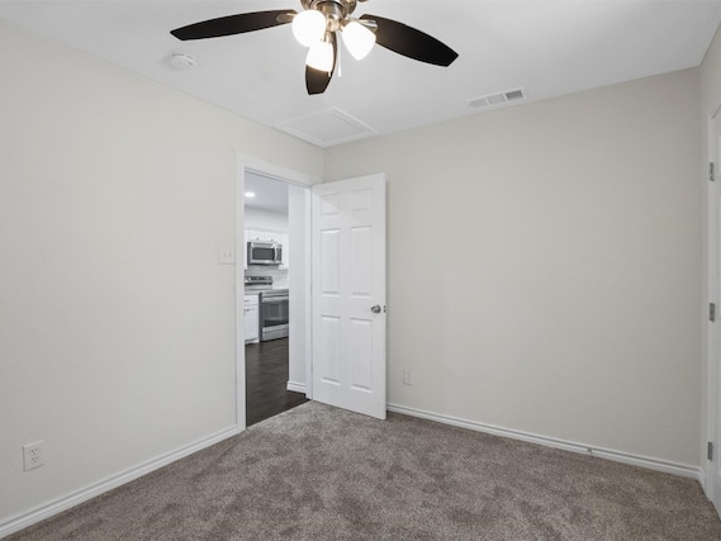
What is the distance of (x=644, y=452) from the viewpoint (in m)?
2.34

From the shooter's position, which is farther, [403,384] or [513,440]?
[403,384]

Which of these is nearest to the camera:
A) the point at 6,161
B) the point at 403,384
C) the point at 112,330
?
the point at 6,161

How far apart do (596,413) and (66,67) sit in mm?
3795

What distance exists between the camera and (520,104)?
276cm

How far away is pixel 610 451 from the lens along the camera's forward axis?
245cm

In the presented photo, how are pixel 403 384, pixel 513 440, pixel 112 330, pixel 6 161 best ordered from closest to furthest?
pixel 6 161 → pixel 112 330 → pixel 513 440 → pixel 403 384

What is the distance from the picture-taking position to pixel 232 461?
8.31 ft

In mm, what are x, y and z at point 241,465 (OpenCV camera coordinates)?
(-766, 1261, 2480)

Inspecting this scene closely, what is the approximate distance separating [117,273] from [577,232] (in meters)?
2.95

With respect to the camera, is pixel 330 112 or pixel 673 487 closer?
pixel 673 487

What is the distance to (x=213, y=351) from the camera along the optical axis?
112 inches

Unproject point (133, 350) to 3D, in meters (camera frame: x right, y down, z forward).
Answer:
(-1.39, 0.49, 2.38)

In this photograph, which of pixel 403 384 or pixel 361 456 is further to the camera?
pixel 403 384

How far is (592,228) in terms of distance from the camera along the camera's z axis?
2502 millimetres

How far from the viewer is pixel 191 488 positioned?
87.8 inches

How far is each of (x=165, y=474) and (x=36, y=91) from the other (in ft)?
7.42

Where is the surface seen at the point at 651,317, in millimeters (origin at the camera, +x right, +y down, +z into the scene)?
(1826, 293, 2316)

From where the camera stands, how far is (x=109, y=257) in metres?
2.27

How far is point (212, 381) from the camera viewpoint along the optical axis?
2823mm

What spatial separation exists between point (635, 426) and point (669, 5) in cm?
234

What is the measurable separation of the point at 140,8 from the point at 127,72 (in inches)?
26.2

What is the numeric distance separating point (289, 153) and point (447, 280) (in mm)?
1799
